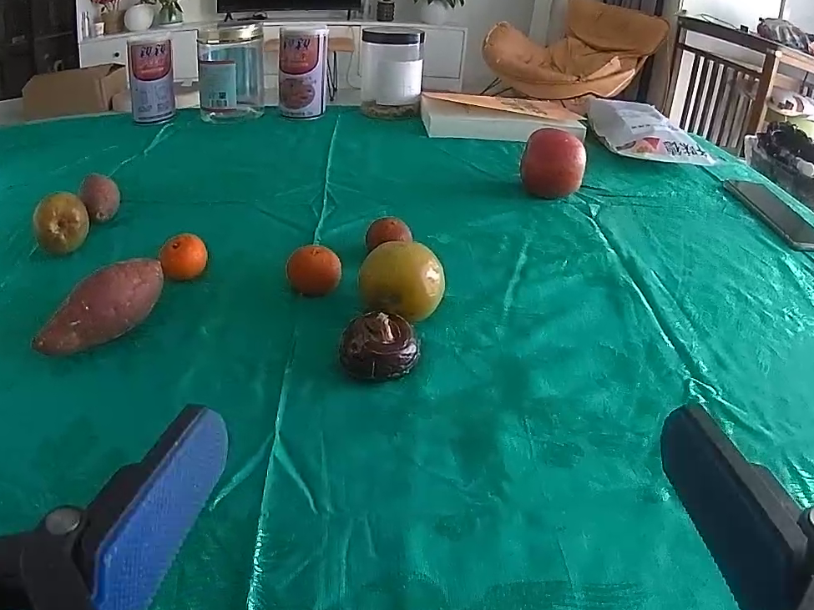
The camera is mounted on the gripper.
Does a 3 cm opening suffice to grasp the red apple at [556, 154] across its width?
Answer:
no
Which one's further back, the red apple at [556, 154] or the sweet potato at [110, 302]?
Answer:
the red apple
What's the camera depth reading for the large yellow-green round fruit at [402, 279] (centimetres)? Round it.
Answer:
about 28 cm
